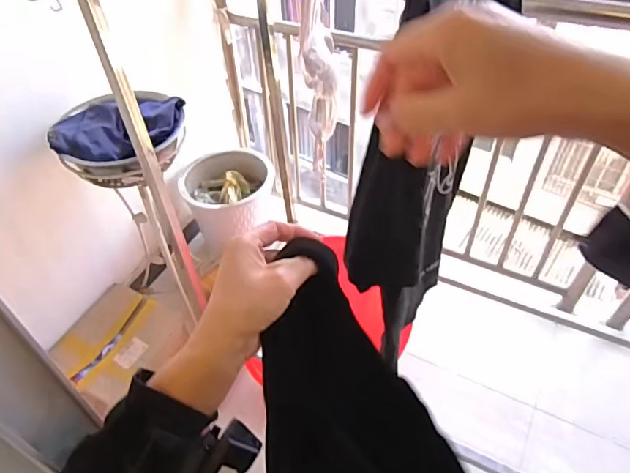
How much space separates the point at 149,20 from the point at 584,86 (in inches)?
62.17

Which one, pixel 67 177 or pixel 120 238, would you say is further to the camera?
pixel 120 238

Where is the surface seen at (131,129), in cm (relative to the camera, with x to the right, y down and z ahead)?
(-34.3, -19.9, 89.8)

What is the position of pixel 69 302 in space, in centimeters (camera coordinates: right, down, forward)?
(-77.6, 20.6, 150.7)

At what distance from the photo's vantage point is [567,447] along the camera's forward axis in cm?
142.4

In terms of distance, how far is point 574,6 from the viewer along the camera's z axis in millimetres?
1237

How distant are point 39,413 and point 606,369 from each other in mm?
1440

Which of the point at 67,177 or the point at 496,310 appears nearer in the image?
the point at 67,177

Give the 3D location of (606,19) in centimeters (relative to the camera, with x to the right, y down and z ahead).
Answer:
(68.3, -51.0, 120.5)

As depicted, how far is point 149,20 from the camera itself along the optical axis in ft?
4.976

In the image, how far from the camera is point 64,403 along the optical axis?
12.78 inches

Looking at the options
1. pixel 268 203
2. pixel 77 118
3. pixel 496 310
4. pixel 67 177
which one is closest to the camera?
pixel 77 118

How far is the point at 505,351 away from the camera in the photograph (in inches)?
61.55

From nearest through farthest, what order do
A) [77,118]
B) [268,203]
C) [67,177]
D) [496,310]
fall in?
1. [77,118]
2. [67,177]
3. [496,310]
4. [268,203]

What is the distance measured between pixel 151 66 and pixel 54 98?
39.1 centimetres

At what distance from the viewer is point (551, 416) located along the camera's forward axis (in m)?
1.461

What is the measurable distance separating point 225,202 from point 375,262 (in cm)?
136.2

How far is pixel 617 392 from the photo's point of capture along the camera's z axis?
1.344m

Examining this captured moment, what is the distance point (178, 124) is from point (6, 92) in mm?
445

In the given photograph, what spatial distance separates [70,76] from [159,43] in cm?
36.1

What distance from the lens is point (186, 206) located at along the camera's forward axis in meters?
1.675

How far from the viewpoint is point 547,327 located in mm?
1483

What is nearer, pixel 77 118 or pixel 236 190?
pixel 77 118
